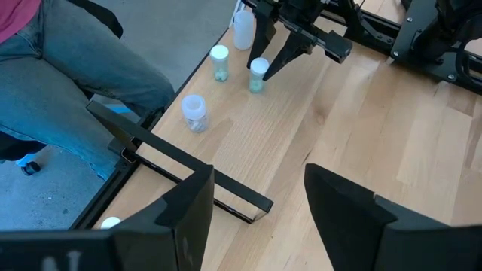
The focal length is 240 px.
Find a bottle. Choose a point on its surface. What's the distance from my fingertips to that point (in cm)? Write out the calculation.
Where the fingertips would meet: at (265, 175), depth: about 10.9 cm
Bottle: at (194, 111), depth: about 32.2 cm
Ahead = object depth - fingertip depth = 32.2 - 10.9 = 21.3 cm
Right of the fingertips: about -7.3 cm
Down from the fingertips: about -4.8 cm
Distance = sqrt(ahead^2 + right^2 + down^2) = sqrt(21.3^2 + (-7.3)^2 + (-4.8)^2) = 23.0 cm
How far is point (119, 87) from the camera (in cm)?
77.3
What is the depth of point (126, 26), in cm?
159.5
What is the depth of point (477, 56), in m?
0.490
